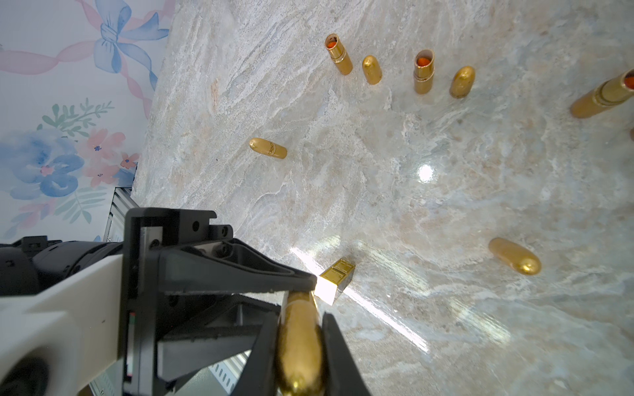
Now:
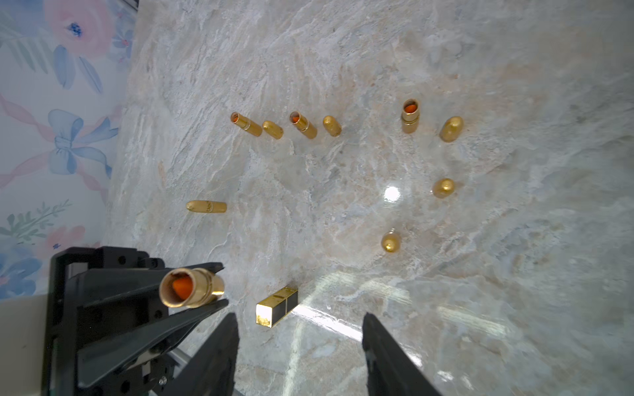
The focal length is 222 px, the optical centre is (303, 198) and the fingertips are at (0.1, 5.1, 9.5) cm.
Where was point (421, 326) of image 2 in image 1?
[502, 351]
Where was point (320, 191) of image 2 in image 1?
[414, 164]
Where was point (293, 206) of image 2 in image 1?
[372, 173]
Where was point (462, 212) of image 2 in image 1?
[621, 244]
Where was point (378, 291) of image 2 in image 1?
[458, 298]
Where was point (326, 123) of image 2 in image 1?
[462, 77]
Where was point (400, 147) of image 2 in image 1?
[555, 134]
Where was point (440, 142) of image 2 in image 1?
[627, 141]
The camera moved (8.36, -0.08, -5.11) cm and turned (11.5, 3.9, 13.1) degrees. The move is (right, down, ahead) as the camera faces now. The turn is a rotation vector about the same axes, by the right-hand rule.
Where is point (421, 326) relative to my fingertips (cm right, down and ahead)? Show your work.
Same point in image 1: (502, 351)
Lens distortion: small
Without the rotation = (502, 351) rotated by (-11.5, -3.9, -13.1) degrees = (539, 358)
Shift in x = 539 - 421 = 118 px
Pixels from centre = 539 - 303 = 236 px
Depth = (focal length * move right - pixels from centre * move ahead) / shift = (222 * 8.36 - 236 * (-5.11)) / 118 = (1855.92 - (-1205.96)) / 118 = 3061.88 / 118 = 25.9 cm
Right of the camera ~ 13.8 cm
Down from the camera ~ 14.0 cm
Offset = (right, down, depth) - fingertips = (13.8, 14.0, 25.9) - (0.1, 5.1, 9.5) = (13.7, 8.9, 16.4) cm
Between the fingers? no
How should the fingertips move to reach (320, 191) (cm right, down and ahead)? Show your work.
Same point in image 1: (414, 164)
Lens distortion: small
Without the rotation = (414, 164) rotated by (-11.5, -3.9, -13.1) degrees = (389, 187)
Shift in x = 389 - 320 = 69 px
Pixels from centre = 389 - 303 = 86 px
Depth = (focal length * move right - pixels from centre * move ahead) / shift = (222 * 8.36 - 86 * (-5.11)) / 69 = (1855.92 - (-439.46)) / 69 = 2295.38 / 69 = 33.3 cm
Right of the camera ~ 2.5 cm
Down from the camera ~ -0.9 cm
Offset = (right, down, depth) - fingertips = (2.5, -0.9, 33.3) - (0.1, 5.1, 9.5) = (2.4, -6.0, 23.8) cm
Between the fingers? no
